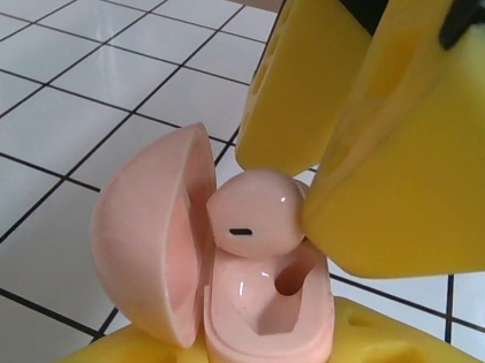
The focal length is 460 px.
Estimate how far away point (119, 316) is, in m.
0.280
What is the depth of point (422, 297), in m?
0.310
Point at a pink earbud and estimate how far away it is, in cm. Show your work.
Location: (255, 208)
Edges: (209, 214), (298, 214)
Apparent size = 298 - 209 = 89 px
Real size ~ 1.5 cm
Depth = focal length * real size / apparent size = 460 * 1.5 / 89 = 7.8 cm
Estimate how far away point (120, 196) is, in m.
0.068
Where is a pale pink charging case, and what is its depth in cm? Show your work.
Location: (265, 311)
Edges: (168, 341), (282, 219)
Apparent size = sqrt((282 - 168)**2 + (341 - 219)**2) = 167 px
Real size ~ 2.5 cm
Depth = focal length * real size / apparent size = 460 * 2.5 / 167 = 6.9 cm
